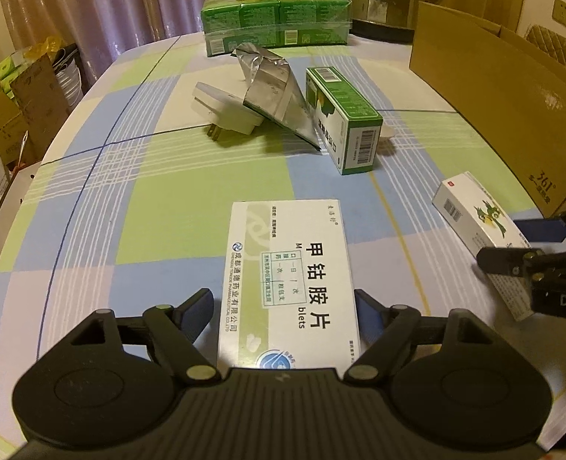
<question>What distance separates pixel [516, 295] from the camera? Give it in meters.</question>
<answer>Approximately 0.132 meters</answer>
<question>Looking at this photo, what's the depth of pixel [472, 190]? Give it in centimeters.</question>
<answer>Approximately 17.3 centimeters</answer>
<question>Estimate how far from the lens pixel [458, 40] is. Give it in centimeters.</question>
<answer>Approximately 23.2 centimeters</answer>
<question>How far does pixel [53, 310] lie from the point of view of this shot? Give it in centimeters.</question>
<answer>Approximately 16.2 centimeters</answer>
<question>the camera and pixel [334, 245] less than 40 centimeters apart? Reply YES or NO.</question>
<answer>YES</answer>
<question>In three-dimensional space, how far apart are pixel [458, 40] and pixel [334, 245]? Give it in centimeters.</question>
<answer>Approximately 32.3 centimeters</answer>
